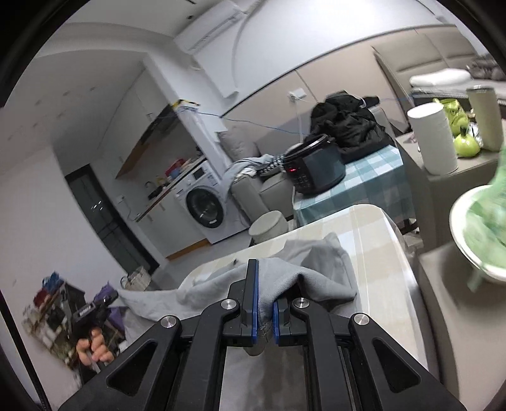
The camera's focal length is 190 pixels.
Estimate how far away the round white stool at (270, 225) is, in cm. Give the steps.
Actual size ≈ 31.0 cm
Opposite edges: (249, 234), (285, 219)
Size in pixels = √((285 - 249)² + (234 - 219)²) = 39 px
Distance = focal length · actual size / size in pixels = 190 · 31.0 / 39 = 151.0 cm
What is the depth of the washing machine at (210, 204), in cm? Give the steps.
Actual size ≈ 90.1 cm
Opposite edges: (188, 174), (232, 235)
Size in pixels = √((232 - 188)² + (235 - 174)²) = 75 px
Distance = focal length · actual size / size in pixels = 190 · 90.1 / 75 = 228.3 cm
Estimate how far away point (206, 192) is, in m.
2.072
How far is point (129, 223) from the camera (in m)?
2.782
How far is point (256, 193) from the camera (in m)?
1.734
